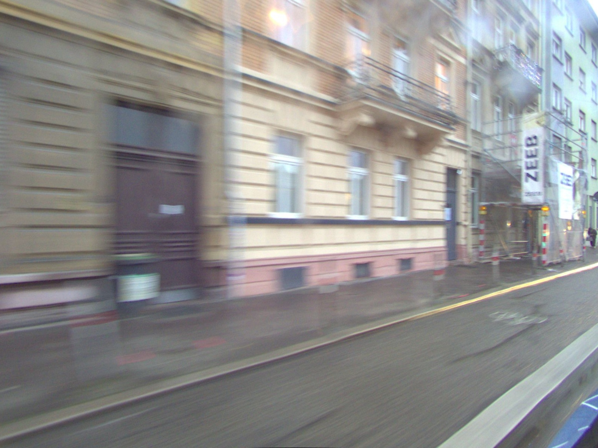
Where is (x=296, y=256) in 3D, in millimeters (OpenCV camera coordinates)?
(-58, 700, 8275)

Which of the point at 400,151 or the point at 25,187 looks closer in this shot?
the point at 25,187

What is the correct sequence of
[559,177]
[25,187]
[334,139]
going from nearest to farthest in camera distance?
[25,187] < [334,139] < [559,177]

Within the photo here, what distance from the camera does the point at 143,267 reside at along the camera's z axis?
5633mm

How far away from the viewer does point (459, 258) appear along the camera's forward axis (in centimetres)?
1336

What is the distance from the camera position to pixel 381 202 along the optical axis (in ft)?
33.8

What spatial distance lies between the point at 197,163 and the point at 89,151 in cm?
187

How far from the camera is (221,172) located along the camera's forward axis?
277 inches

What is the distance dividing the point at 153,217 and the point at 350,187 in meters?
5.28

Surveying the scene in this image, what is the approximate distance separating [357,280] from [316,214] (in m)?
2.01

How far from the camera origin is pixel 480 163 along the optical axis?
14.4m

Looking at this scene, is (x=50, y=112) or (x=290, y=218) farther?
(x=290, y=218)

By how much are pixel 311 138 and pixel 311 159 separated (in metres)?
0.47

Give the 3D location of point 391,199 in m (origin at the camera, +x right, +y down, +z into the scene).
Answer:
(2.66, -0.68, 10.62)

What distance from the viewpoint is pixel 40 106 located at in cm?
516

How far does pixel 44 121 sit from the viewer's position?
17.0ft

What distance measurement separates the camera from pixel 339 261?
9129 mm

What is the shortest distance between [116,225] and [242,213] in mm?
2298

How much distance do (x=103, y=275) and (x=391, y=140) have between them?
304 inches

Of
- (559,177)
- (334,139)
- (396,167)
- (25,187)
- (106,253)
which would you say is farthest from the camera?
(559,177)

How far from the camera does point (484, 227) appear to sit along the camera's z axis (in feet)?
46.3

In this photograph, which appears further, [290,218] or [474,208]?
[474,208]

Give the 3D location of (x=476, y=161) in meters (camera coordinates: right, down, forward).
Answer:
(6.75, -2.30, 14.15)
